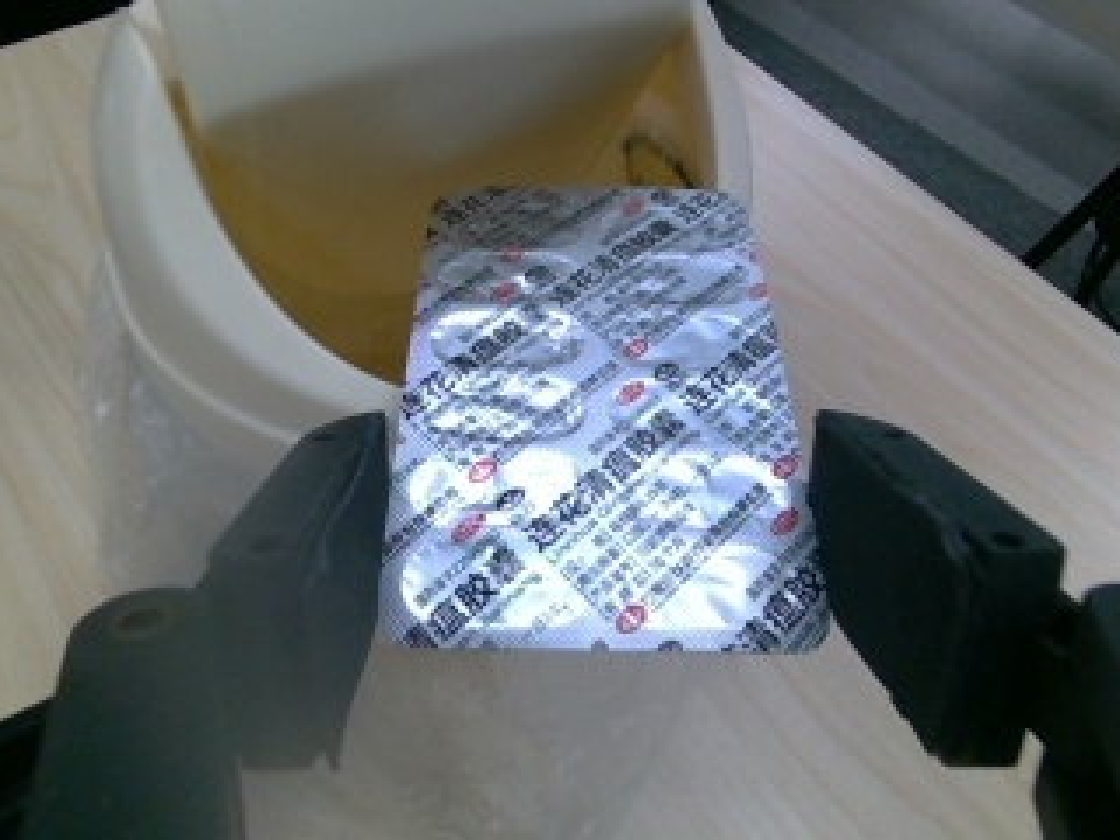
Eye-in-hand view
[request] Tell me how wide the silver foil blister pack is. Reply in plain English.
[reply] For the silver foil blister pack, the width is 5.3 cm.
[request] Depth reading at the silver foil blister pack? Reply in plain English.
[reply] From the viewpoint of this photo, the silver foil blister pack is 9.3 cm away.
